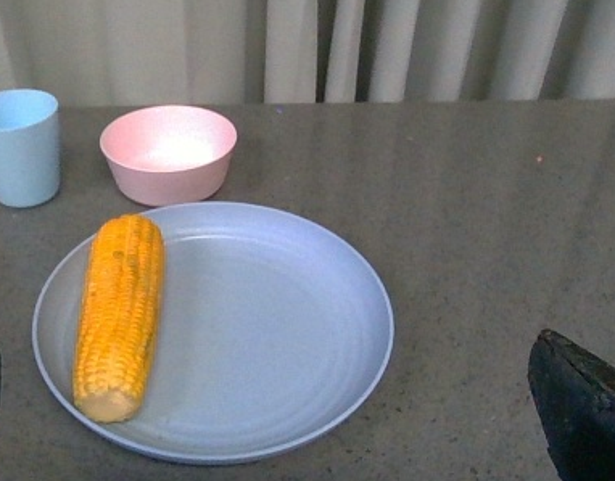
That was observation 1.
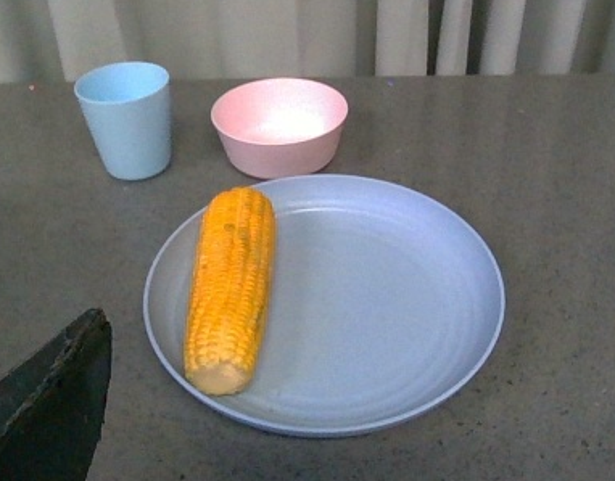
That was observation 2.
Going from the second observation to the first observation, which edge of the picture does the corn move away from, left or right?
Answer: right
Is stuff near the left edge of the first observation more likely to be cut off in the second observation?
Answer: no
